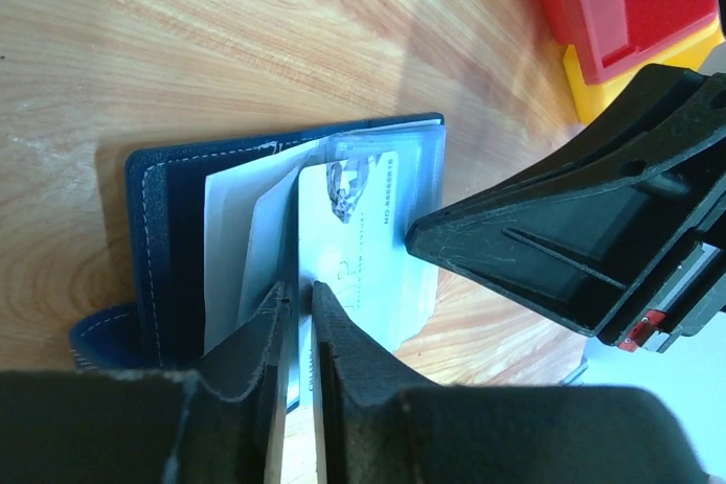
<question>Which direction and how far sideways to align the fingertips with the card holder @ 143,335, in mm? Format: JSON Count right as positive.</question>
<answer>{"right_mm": -40}</answer>
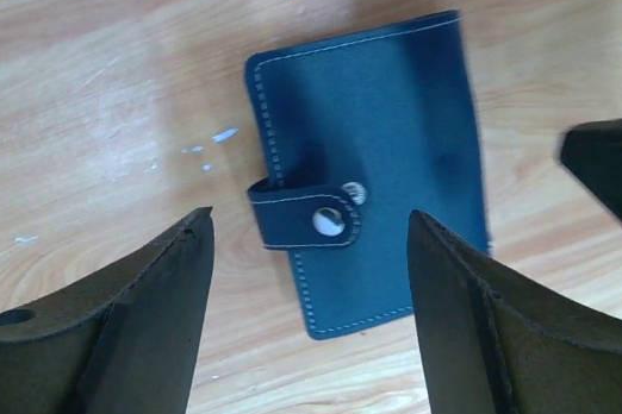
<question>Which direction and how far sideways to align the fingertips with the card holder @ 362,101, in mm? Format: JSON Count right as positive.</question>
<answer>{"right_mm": 17}</answer>
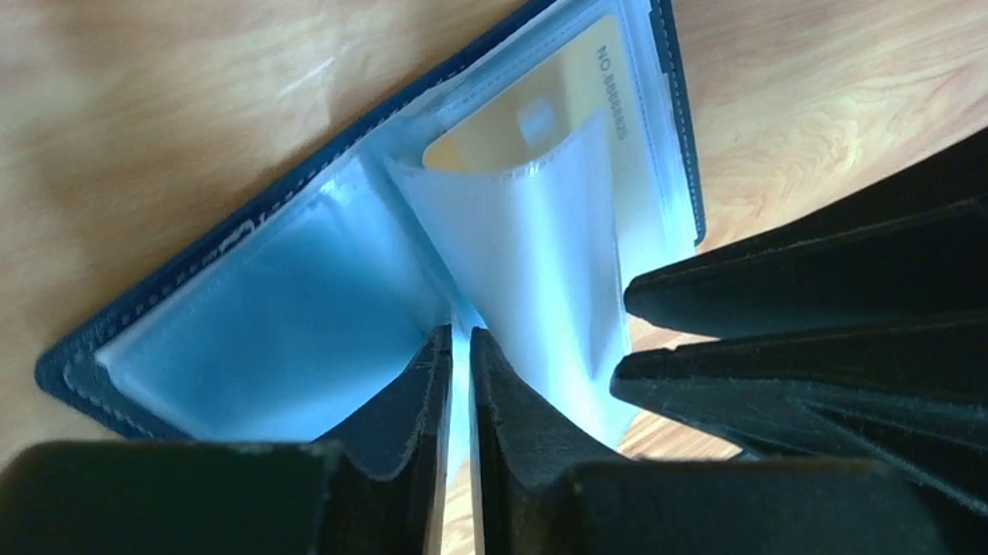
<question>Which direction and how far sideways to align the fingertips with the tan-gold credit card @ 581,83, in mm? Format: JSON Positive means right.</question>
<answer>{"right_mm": 28}</answer>
